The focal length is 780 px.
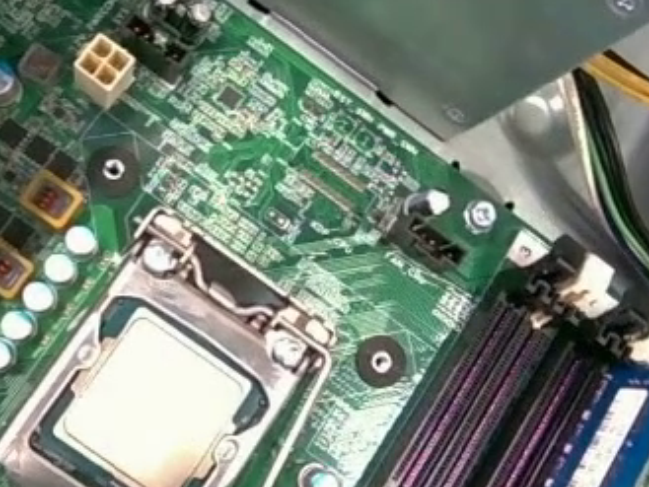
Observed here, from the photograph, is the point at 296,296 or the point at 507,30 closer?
the point at 507,30

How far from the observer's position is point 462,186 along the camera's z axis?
0.20 metres

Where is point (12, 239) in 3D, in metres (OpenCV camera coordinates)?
(-0.067, -0.001, 0.161)

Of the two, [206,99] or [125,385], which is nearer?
[125,385]

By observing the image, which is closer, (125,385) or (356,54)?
(125,385)

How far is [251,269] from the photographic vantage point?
176 mm

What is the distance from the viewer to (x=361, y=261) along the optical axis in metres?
0.19

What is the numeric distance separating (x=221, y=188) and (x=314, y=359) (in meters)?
0.04

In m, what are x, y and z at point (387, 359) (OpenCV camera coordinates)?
(0.014, 0.027, 0.184)

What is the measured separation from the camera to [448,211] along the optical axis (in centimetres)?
19.3

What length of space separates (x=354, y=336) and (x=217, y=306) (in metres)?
0.03

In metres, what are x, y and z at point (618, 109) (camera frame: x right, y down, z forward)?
(0.079, -0.036, 0.225)

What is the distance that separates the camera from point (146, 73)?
17.8 cm

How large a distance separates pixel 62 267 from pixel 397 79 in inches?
3.62

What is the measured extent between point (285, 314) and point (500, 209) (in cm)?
6.1

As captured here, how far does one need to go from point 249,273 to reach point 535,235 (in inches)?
2.86

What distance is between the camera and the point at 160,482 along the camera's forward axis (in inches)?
6.31

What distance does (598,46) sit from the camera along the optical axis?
148 mm

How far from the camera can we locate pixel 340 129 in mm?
190

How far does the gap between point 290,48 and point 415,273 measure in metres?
0.06

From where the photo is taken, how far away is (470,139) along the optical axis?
0.21m
